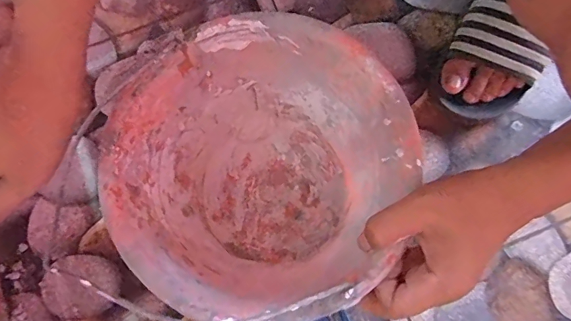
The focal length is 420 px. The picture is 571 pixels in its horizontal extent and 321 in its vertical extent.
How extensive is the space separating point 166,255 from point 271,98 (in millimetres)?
195

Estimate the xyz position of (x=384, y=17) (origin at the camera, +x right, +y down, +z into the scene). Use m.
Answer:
(0.123, -0.179, 0.522)

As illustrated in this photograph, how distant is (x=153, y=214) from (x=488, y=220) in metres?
0.256

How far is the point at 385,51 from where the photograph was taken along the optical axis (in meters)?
0.517

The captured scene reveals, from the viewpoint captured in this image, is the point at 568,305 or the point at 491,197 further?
the point at 568,305

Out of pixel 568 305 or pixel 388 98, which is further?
pixel 568 305

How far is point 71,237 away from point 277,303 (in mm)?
293

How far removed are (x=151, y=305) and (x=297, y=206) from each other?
19.2 cm

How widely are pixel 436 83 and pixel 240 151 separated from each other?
0.248 metres

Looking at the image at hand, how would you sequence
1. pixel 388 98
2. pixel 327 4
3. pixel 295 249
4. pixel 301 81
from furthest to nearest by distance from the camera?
pixel 327 4 > pixel 295 249 > pixel 301 81 > pixel 388 98

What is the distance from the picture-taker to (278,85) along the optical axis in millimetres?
418

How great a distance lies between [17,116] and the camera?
0.270 metres

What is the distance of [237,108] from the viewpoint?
442mm

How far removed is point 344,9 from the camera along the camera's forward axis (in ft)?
1.709

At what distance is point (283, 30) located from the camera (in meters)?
0.347

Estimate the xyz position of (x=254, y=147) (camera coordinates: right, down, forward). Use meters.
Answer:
(-0.036, -0.015, 0.477)

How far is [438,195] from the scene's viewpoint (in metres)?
0.280

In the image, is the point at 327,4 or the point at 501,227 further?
the point at 327,4

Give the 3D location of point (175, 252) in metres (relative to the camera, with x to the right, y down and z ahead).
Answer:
(-0.091, 0.076, 0.344)

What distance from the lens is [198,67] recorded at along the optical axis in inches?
14.60

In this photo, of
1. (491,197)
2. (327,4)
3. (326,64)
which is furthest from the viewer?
(327,4)

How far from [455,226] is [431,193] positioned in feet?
0.085

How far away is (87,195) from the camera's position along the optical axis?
47.8cm
